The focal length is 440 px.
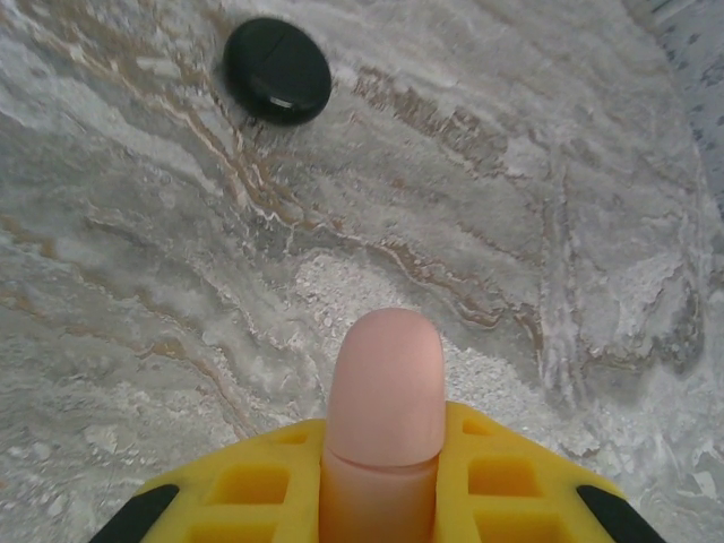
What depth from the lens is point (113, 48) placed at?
0.569 ft

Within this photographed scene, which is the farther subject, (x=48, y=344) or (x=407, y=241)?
(x=407, y=241)

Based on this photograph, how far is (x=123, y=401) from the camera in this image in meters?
0.148

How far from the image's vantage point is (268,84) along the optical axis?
189 millimetres

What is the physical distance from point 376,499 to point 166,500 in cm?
3.0

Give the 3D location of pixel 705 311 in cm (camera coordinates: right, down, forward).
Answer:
(33.4, 3.8, 42.4)

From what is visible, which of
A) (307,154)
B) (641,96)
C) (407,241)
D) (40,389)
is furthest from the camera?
(641,96)

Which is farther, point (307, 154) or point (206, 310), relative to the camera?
point (307, 154)

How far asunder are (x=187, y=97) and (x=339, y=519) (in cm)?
17.6

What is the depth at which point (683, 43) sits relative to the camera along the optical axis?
0.594 metres

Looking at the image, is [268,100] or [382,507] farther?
[268,100]

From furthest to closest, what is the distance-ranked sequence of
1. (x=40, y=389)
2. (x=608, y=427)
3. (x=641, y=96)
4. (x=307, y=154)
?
(x=641, y=96) > (x=608, y=427) > (x=307, y=154) > (x=40, y=389)

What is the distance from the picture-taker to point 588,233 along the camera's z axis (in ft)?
1.110

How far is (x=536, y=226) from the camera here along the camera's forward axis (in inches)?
11.90

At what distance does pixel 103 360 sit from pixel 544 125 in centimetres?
33.2

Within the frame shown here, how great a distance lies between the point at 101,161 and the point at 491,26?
11.64 inches

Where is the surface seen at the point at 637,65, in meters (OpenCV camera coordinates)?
(0.304, -0.226, 0.480)

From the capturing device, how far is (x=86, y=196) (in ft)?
0.513

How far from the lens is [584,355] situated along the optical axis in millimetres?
298

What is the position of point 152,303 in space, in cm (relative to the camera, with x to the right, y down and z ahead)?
(-7.5, 1.2, 16.0)

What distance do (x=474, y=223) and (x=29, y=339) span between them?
0.728 ft

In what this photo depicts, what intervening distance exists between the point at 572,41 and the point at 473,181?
0.782ft

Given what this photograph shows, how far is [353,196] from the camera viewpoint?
0.222m
